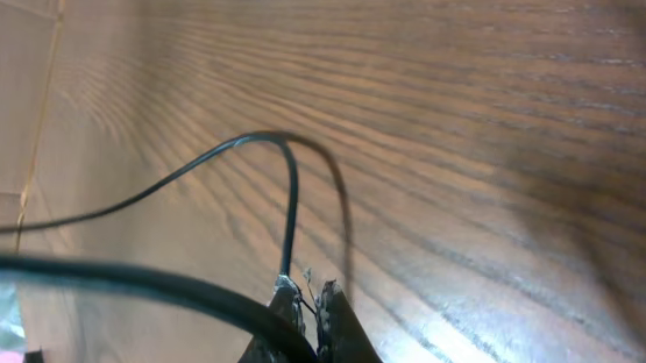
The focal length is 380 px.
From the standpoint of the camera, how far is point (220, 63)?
27.8 centimetres

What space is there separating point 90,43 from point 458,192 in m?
0.61

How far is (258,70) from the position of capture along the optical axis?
24.4 centimetres

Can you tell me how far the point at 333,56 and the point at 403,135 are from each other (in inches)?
2.51

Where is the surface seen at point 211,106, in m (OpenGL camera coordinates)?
(-0.084, 0.056, -0.281)

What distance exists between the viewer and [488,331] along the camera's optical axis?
0.13 meters

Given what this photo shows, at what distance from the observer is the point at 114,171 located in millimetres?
414

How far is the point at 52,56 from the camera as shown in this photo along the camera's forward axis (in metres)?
0.75

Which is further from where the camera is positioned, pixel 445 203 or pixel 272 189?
pixel 272 189

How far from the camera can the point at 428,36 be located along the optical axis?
16.2 cm

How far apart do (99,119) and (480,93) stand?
1.581ft

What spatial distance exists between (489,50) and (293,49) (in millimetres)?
115

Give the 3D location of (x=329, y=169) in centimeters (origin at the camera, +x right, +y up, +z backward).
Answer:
(0.3, 0.6, -19.2)

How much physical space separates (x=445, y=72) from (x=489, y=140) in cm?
3.4

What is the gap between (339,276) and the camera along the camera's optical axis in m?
0.18

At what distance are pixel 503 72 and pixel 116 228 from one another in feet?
1.27

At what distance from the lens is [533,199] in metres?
0.13

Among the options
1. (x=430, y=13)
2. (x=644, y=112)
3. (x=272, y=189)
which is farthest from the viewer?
(x=272, y=189)

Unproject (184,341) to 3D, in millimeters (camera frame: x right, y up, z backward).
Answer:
(-102, -118, -271)

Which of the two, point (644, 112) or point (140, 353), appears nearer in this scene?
point (644, 112)

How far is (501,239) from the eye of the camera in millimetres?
134

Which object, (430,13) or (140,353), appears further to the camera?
(140,353)

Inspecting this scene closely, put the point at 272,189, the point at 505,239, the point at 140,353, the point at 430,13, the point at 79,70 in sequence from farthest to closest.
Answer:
the point at 79,70 > the point at 140,353 > the point at 272,189 > the point at 430,13 > the point at 505,239
